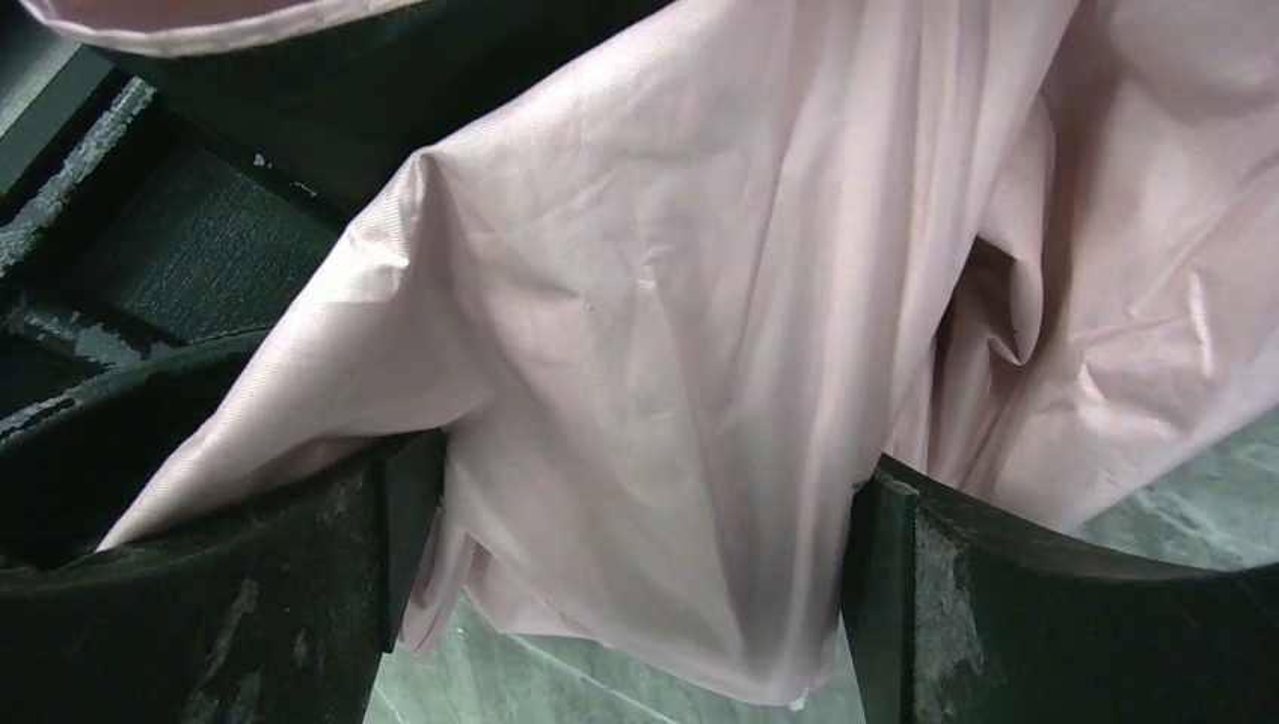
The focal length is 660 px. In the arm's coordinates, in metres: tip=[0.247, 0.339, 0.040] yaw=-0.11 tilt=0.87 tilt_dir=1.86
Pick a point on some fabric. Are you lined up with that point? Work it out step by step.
Fabric: at (845, 230)
Spot straight below the gripper: (626, 440)
Offset right in the image ≈ 0.054 m
Offset up in the image ≈ 0.042 m
Image right, in the arm's axes = (cos(yaw), sin(yaw)) = (cos(-0.11), sin(-0.11)) = (0.994, -0.110)
Image up, in the arm's axes = (-sin(yaw), cos(yaw)) = (0.110, 0.994)
Move = offset right × image right + offset up × image up = 0.054 × (0.994, -0.110) + 0.042 × (0.110, 0.994) = (0.058, 0.036) m
New position = tip + move = (0.247, 0.339) + (0.058, 0.036) = (0.305, 0.375) m
Length of the move = √(0.058² + 0.036²) = 0.068 m
Lined up (within 0.02 m)? 0.068 ≥ 0.02, so no
